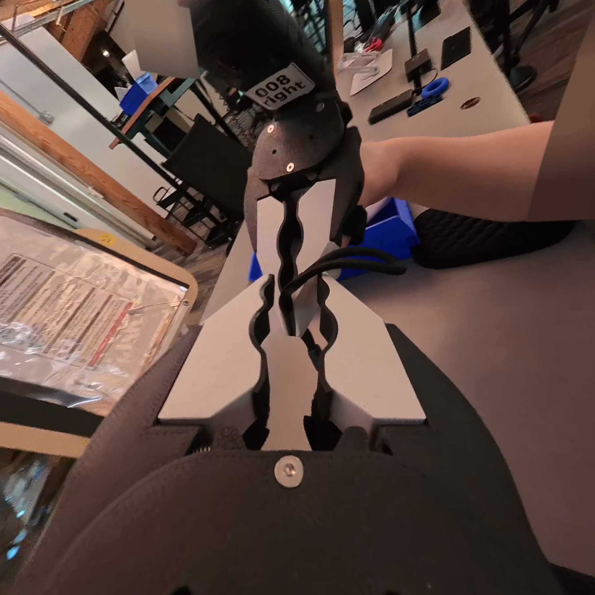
The distance between the lens and the spot at pixel (x=143, y=571) is 3.9cm.
Looking through the camera, the spot at pixel (x=590, y=298) is about 26.2cm away.
The range from the camera to the spot at pixel (x=342, y=335) is 9.0cm.
From the camera's viewpoint, the farther of the spot at pixel (x=247, y=54) and the spot at pixel (x=4, y=46) is the spot at pixel (x=4, y=46).
Along the camera's viewing axis, the spot at pixel (x=289, y=306) is 16.1cm out.
The range from the camera to the spot at pixel (x=394, y=162) is 23.6cm.
A string stretched from the spot at pixel (x=143, y=571) to the spot at pixel (x=590, y=298) would measure 40.1cm.
